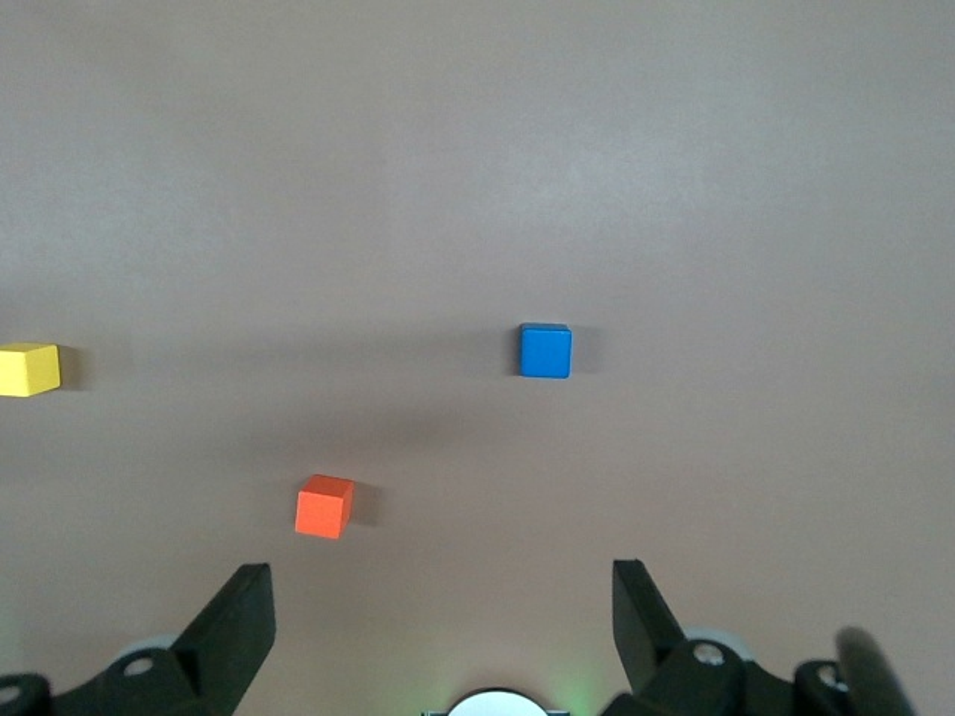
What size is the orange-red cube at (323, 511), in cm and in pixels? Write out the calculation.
Real size ≈ 6.7 cm
Opposite edges: (319, 536), (329, 476)
Apparent size = √((329 − 319)² + (536 − 476)²) = 61 px
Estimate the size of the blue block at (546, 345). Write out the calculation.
Real size ≈ 5.5 cm
Opposite edges: (546, 324), (546, 378)
Apparent size = 378 − 324 = 54 px
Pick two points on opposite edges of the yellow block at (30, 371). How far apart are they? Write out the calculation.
Real size ≈ 5.7 cm
Opposite edges: (30, 343), (30, 396)
Apparent size = 396 − 343 = 53 px
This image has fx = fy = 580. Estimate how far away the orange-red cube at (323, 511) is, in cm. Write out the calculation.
Depth = focal length × real size / apparent size = 580 × 6.7 / 61 = 63.7 cm
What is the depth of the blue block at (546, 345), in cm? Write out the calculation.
Depth = focal length × real size / apparent size = 580 × 5.5 / 54 = 59.1 cm
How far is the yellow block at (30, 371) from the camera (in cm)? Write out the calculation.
Depth = focal length × real size / apparent size = 580 × 5.7 / 53 = 62.4 cm
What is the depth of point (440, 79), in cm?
58.3
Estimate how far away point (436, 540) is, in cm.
68.1
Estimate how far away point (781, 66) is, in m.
0.566
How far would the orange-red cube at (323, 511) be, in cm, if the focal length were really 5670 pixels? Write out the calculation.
Depth = focal length × real size / apparent size = 5670 × 6.7 / 61 = 622.8 cm
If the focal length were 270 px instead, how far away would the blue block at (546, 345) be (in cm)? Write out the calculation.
Depth = focal length × real size / apparent size = 270 × 5.5 / 54 = 27.5 cm
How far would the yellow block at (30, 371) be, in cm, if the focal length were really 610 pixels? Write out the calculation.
Depth = focal length × real size / apparent size = 610 × 5.7 / 53 = 65.6 cm
